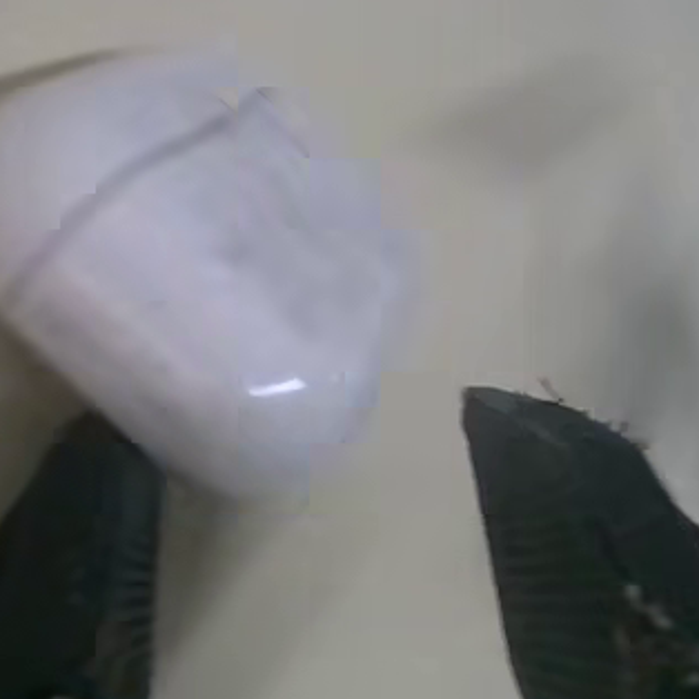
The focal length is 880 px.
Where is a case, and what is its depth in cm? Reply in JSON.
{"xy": [174, 326], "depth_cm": 7.6}
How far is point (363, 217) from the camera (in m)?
0.102
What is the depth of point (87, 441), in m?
0.074
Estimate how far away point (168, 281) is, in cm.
7.6
